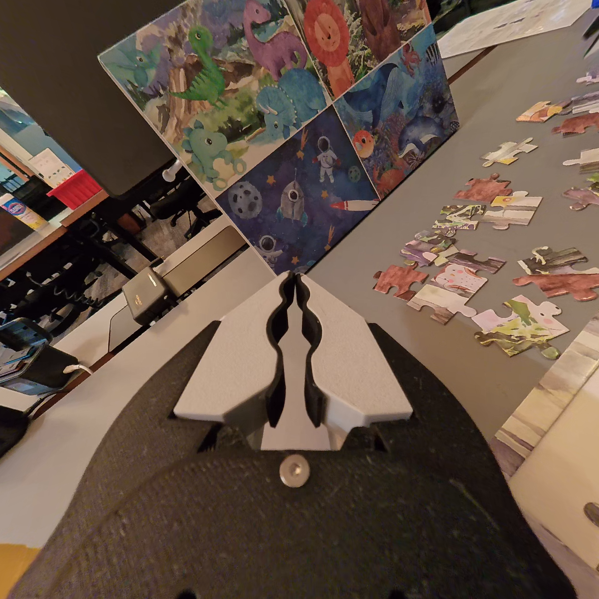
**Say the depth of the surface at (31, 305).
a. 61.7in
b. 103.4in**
a.

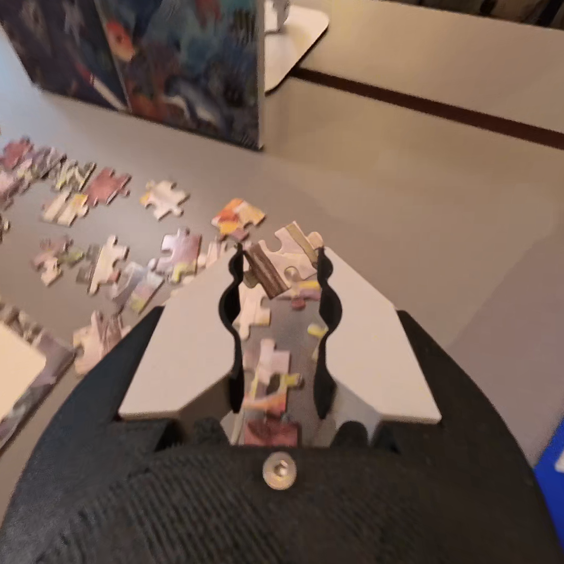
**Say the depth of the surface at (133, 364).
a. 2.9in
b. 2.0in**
a.

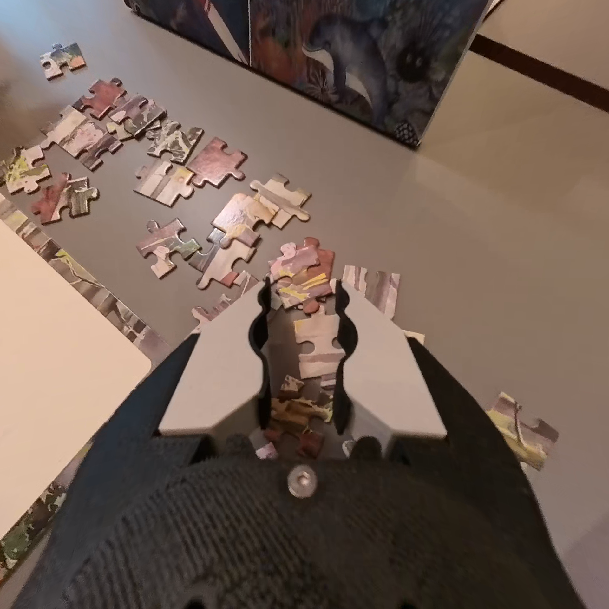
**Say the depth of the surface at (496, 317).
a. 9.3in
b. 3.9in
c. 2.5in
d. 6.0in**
d.

